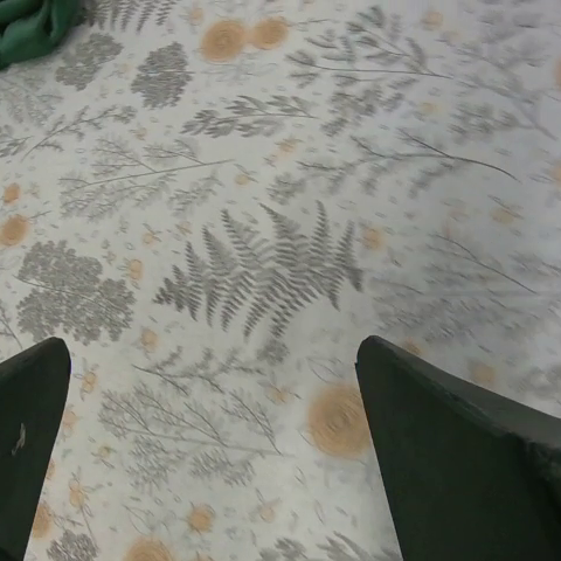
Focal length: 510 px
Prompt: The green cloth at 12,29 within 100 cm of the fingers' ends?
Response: yes

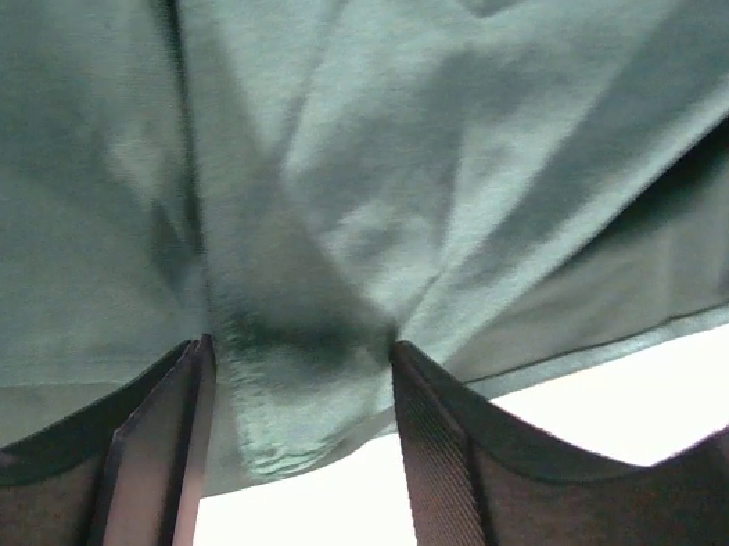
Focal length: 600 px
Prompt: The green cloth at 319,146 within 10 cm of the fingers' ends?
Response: yes

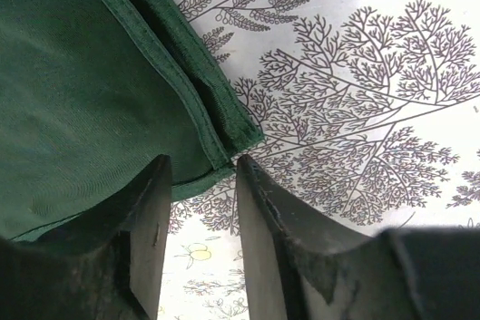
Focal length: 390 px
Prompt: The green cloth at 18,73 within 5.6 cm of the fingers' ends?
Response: no

